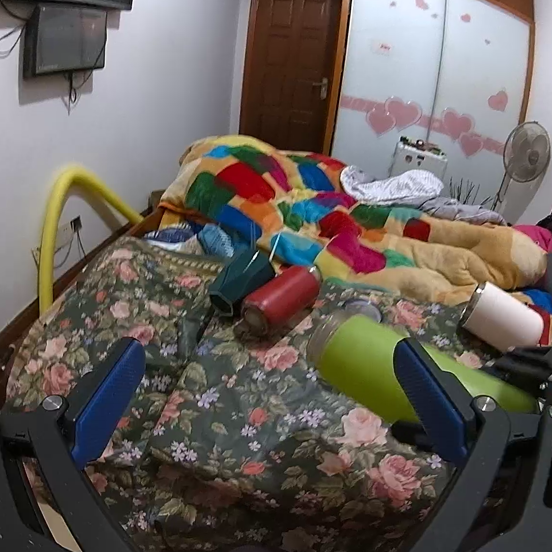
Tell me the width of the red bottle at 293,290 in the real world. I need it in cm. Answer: Approx. 5.5 centimetres.
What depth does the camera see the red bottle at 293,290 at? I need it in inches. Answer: Approx. 15.6 inches.
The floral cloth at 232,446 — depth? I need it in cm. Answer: Approx. 25.8 centimetres.
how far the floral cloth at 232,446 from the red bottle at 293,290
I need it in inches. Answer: Approx. 8.5 inches.
